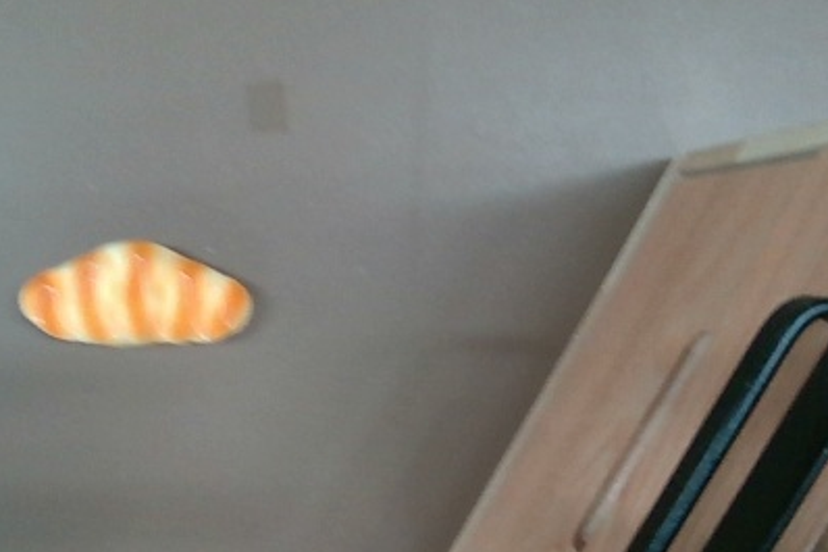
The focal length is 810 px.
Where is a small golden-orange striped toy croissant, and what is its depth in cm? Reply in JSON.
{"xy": [127, 292], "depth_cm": 47.2}
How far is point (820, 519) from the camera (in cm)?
25.6
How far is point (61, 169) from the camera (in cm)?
48.9
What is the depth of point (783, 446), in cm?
28.1
